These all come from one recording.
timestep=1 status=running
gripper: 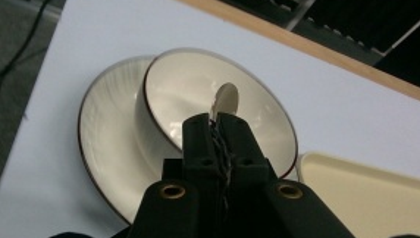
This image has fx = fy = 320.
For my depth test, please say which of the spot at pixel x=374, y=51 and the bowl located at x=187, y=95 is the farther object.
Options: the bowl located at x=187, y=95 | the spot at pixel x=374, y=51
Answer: the spot at pixel x=374, y=51
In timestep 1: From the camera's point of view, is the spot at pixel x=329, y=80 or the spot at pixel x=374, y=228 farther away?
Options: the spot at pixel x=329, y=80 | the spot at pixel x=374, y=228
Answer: the spot at pixel x=329, y=80
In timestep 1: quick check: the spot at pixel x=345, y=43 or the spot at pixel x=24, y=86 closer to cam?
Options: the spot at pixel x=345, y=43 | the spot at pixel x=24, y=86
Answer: the spot at pixel x=24, y=86
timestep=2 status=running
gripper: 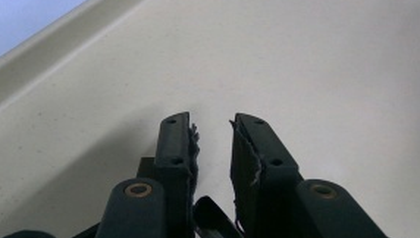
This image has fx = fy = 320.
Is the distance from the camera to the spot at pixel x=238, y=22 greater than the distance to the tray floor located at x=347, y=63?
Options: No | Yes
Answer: No
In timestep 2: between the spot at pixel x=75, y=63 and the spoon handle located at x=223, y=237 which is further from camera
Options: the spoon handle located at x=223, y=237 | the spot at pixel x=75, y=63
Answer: the spot at pixel x=75, y=63
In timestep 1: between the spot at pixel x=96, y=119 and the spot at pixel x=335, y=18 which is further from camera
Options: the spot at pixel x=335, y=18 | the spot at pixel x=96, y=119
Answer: the spot at pixel x=335, y=18
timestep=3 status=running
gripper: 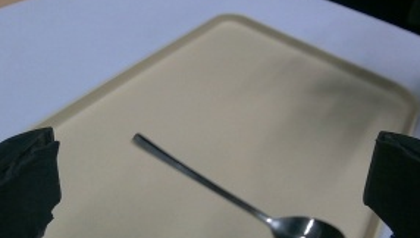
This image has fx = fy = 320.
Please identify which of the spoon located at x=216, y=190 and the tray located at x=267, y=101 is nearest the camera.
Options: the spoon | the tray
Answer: the spoon
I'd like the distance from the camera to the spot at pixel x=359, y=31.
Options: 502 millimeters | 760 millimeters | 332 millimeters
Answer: 502 millimeters
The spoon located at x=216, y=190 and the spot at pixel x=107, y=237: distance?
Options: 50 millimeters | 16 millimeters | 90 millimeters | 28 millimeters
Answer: 90 millimeters
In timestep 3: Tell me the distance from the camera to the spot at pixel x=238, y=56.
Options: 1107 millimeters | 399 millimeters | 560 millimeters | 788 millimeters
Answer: 399 millimeters
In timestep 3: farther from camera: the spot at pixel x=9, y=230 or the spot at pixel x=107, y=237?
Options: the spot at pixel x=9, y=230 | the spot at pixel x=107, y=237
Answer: the spot at pixel x=107, y=237
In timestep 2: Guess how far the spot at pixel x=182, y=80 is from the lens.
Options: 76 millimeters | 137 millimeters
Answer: 137 millimeters
